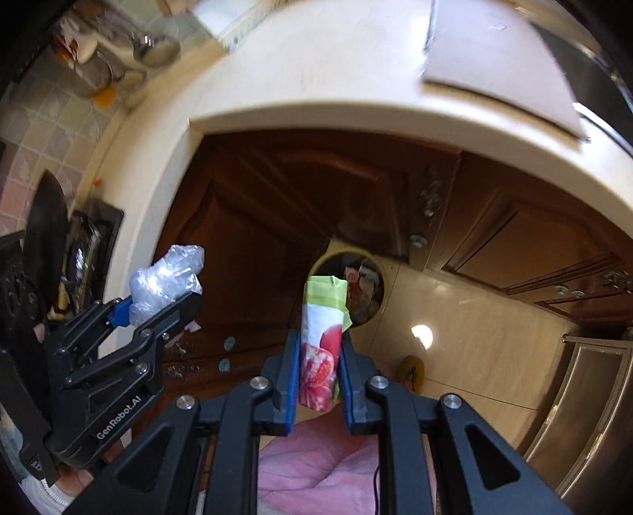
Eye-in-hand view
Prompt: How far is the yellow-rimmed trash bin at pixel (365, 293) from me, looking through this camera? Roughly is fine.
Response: I'd say 79 cm.

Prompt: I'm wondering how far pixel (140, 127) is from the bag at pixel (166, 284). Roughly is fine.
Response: Just about 50 cm.

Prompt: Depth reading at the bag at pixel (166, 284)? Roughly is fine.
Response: Roughly 13 cm from the viewpoint.

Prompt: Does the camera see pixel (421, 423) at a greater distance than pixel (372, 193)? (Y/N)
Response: N

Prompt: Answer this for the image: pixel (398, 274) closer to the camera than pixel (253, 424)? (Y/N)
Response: N

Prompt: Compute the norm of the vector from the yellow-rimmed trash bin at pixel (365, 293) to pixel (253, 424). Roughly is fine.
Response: Close to 75 cm.

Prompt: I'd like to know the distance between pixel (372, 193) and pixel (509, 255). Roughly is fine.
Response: That's roughly 29 cm.

